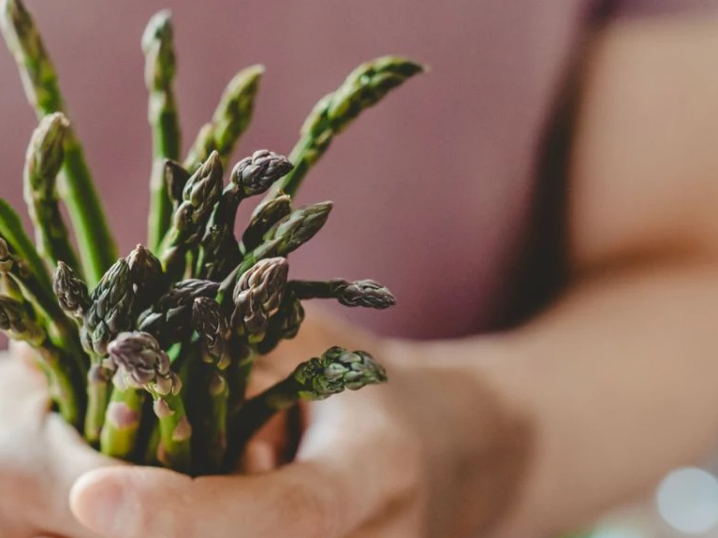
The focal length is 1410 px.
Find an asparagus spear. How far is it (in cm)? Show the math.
Location: (159, 118)
Endpoints: (154, 249), (162, 10)
Span in pixels = √((162 - 154)² + (249 - 10)²) = 239 px
Physical span ≈ 6.5 cm
Depth = focal length × physical span / span in pixels = 1410 × 6.5 / 239 = 38.3 cm
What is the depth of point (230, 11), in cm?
53.3
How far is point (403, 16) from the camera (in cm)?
53.8
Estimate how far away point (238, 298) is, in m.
0.348
